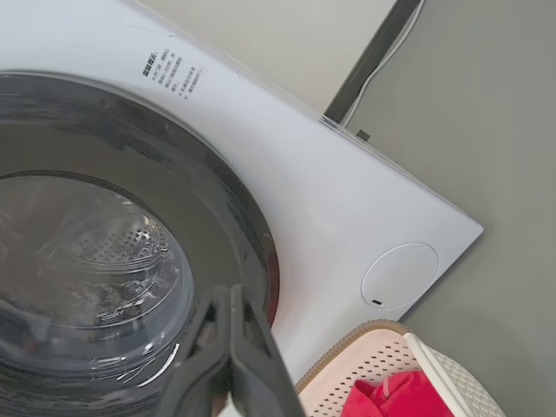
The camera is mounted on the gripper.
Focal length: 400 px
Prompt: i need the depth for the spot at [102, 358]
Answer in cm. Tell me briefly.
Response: About 52.2 centimeters from the camera.

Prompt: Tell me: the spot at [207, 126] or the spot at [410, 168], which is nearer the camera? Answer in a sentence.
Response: I'd say the spot at [207, 126].

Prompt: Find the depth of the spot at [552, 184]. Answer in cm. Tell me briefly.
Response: About 56.2 centimeters.

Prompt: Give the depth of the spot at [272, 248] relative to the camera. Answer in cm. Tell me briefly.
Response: Depth: 44.2 centimeters.

